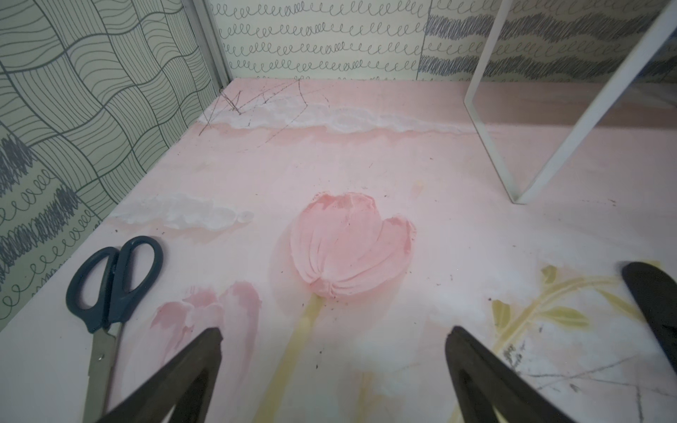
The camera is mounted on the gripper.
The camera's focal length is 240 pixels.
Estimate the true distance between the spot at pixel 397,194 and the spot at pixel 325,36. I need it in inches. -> 13.0in.
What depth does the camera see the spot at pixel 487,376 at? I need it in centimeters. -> 7.2cm.
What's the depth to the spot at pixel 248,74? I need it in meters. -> 0.477m.
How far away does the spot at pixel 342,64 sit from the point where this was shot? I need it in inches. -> 17.3in.
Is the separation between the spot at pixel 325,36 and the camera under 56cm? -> Yes.
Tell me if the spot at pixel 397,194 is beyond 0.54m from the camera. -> No.
